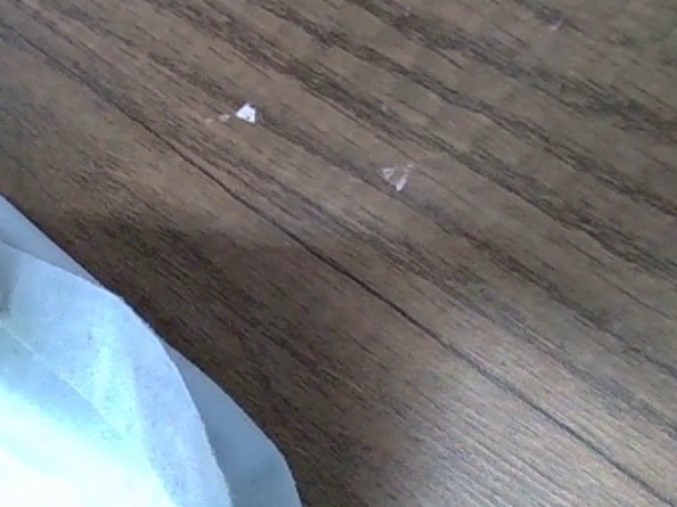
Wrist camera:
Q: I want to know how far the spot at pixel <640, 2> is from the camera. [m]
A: roughly 0.144 m
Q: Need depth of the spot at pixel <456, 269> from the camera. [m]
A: roughly 0.156 m
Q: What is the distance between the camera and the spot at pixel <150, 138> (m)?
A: roughly 0.168 m
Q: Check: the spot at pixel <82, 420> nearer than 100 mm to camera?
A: no
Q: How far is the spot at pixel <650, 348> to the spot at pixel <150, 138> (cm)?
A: roughly 10.8 cm
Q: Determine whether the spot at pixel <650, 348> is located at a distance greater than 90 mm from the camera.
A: yes
